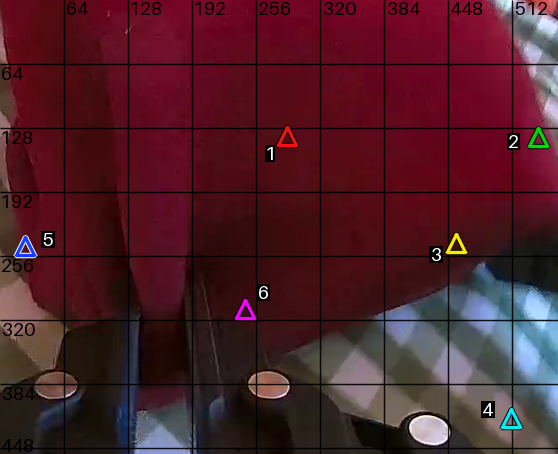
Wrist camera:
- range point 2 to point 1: 9.0 cm.
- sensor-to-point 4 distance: 18.9 cm.
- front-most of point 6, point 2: Point 6.
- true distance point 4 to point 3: 9.6 cm.
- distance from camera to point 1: 12.8 cm.
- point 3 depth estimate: 14.7 cm.
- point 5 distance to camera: 13.8 cm.
